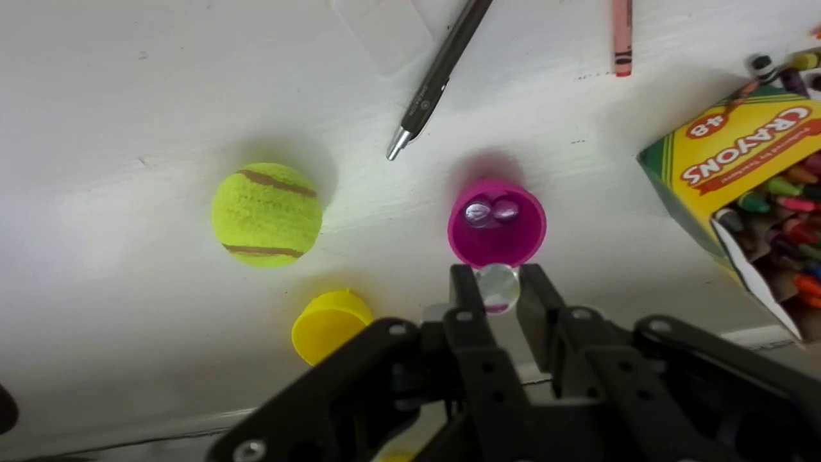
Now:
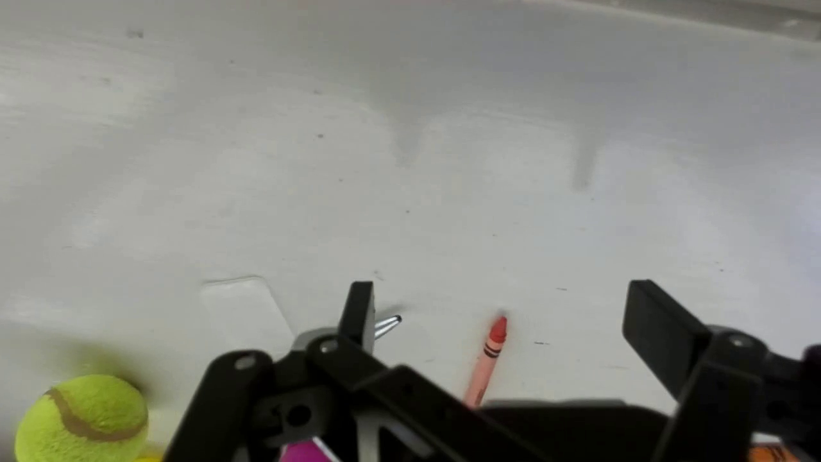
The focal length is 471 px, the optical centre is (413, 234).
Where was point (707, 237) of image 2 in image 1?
out of view
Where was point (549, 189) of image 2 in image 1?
out of view
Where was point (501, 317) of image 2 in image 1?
out of view
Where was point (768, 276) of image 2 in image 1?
out of view
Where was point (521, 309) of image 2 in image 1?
out of view
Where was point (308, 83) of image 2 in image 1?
out of view
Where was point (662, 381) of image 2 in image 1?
on the gripper
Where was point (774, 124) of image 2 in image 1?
out of view
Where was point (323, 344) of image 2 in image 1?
on the gripper
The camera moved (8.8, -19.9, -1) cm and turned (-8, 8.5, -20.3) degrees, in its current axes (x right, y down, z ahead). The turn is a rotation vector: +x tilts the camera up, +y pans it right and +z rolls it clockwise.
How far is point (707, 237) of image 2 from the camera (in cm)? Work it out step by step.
Match in image 1: out of view, so can't triangulate
Estimated depth ≈ 19.3 cm
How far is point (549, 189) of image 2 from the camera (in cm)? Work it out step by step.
Match in image 1: out of view, so can't triangulate
Estimated depth ≈ 18.7 cm
